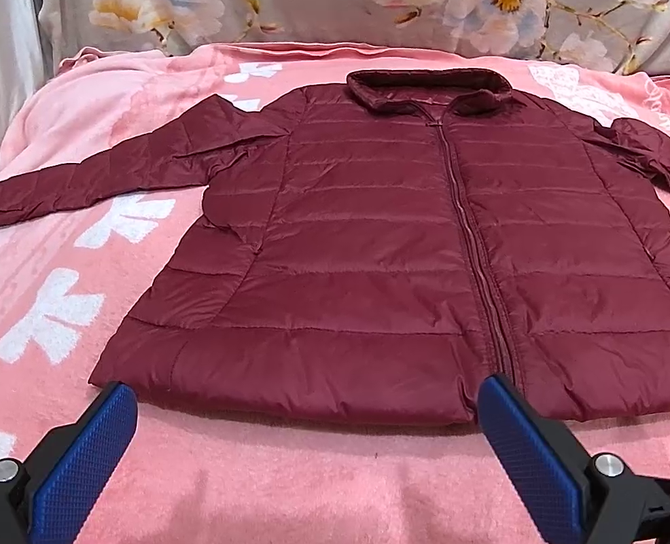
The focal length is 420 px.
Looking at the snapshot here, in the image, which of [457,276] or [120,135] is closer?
[457,276]

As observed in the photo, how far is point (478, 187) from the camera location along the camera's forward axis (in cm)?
39.2

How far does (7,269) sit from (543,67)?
91.2cm

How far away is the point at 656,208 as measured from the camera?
0.34 m

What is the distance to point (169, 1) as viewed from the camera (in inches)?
25.08

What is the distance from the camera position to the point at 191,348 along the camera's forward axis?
9.71 inches

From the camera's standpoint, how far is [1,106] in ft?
1.74

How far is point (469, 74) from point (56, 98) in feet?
2.29

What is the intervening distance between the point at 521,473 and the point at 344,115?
515mm

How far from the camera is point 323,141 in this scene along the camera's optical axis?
48.4cm

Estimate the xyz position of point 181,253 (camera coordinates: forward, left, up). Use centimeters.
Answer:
(34.0, 13.1, 1.5)

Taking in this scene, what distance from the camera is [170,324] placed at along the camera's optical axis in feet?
0.89

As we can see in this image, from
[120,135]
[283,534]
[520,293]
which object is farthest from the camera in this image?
[120,135]

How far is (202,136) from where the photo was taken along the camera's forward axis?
48.4 centimetres

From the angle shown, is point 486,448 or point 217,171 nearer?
point 486,448

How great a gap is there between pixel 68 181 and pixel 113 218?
154mm

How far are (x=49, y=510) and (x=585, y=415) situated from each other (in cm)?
25.5

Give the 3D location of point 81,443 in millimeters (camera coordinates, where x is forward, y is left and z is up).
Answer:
(76, 56, -40)

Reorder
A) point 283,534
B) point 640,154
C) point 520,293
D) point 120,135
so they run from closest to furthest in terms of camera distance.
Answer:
1. point 283,534
2. point 520,293
3. point 640,154
4. point 120,135

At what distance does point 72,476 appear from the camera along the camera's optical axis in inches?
2.72

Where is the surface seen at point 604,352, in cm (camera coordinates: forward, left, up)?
(22.7, -17.6, -5.3)

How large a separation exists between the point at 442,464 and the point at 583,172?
1.194ft
